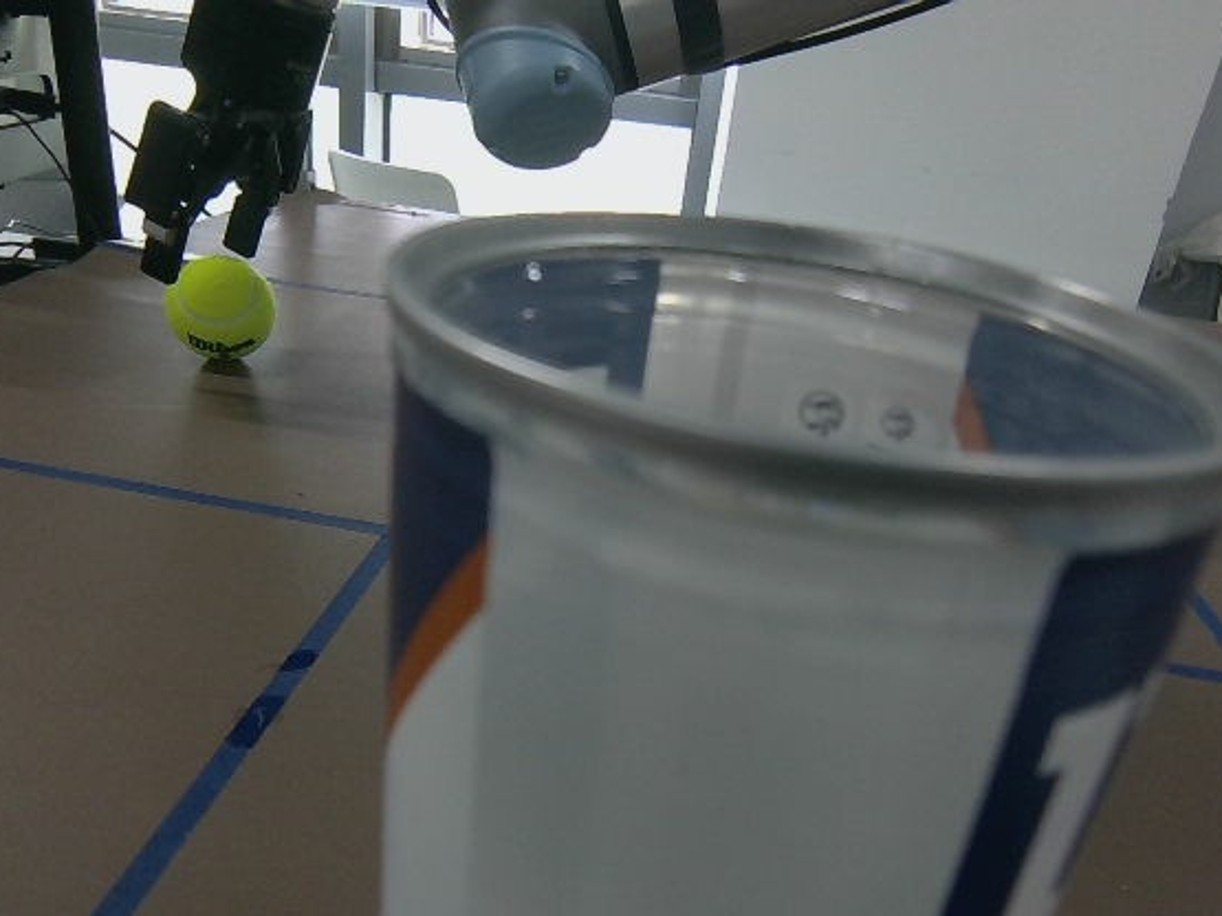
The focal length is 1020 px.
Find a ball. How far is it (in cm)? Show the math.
Pixel: (219, 302)
Endpoints: (184, 343), (256, 271)
Size in the image = √((256 - 184)² + (343 - 271)²) = 102 px
Real size ≈ 6.5 cm
Depth = focal length · real size / size in the image = 1020 · 6.5 / 102 = 65.0 cm
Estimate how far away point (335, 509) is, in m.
0.509
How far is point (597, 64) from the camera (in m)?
0.542
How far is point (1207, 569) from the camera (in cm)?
56.1
